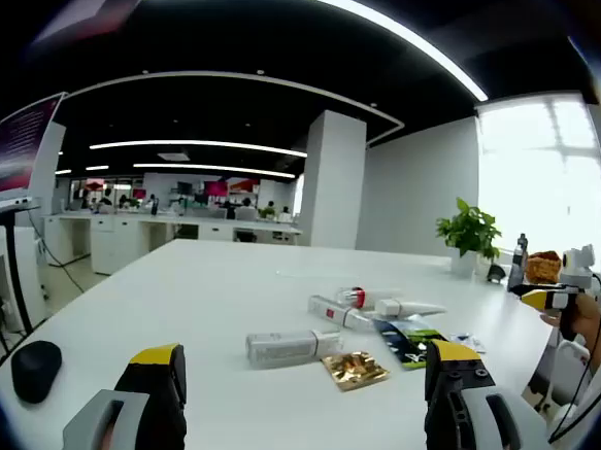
* **camera-to-square white pillar at x=332, y=179 distance (feet):** 9.9
* **the potted plant at x=468, y=234 z-depth (feet):** 2.6
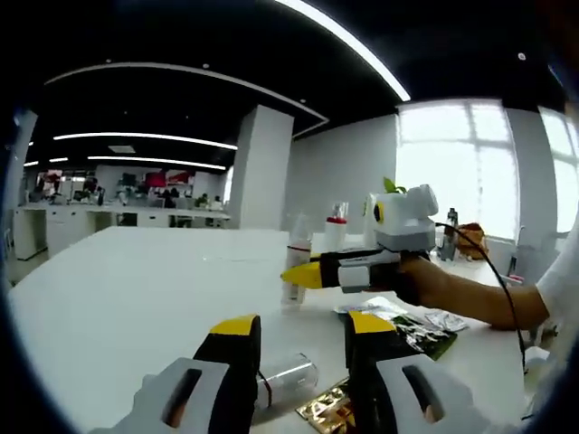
* **camera-to-spot at pixel x=169, y=234 distance (feet):** 2.1
* **the potted plant at x=389, y=185 z-depth (feet):** 3.2
